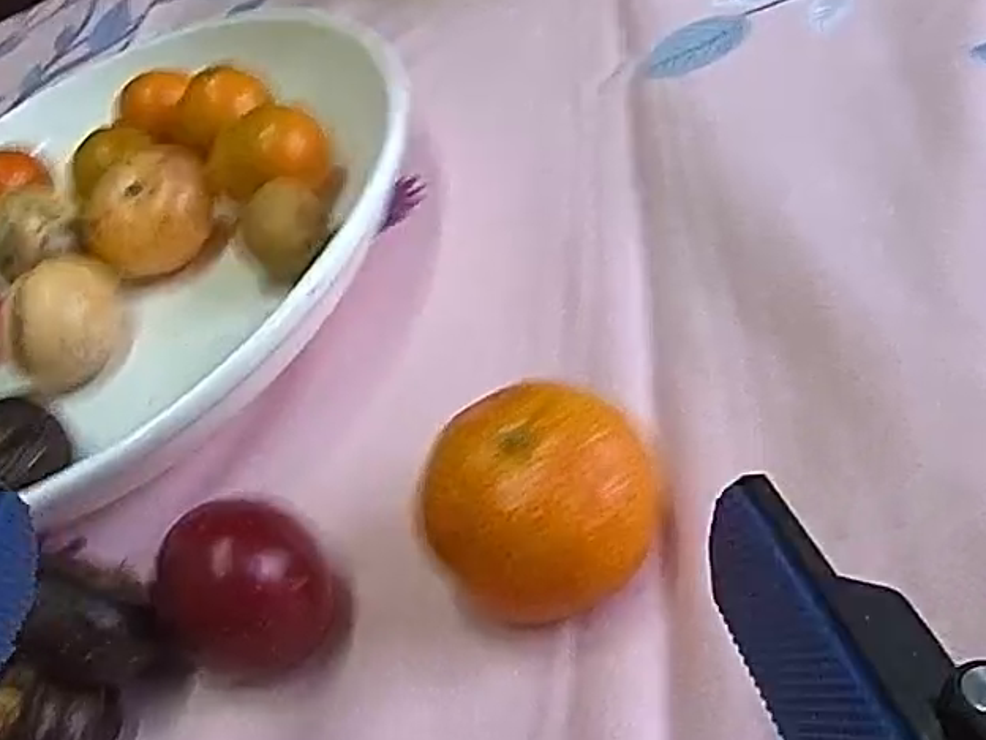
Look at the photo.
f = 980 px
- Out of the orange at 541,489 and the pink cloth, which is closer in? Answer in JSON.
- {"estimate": "orange"}
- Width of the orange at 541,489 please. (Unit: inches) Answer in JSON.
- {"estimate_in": 1.7}
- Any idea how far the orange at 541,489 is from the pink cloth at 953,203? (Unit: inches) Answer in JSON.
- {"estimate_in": 4.9}
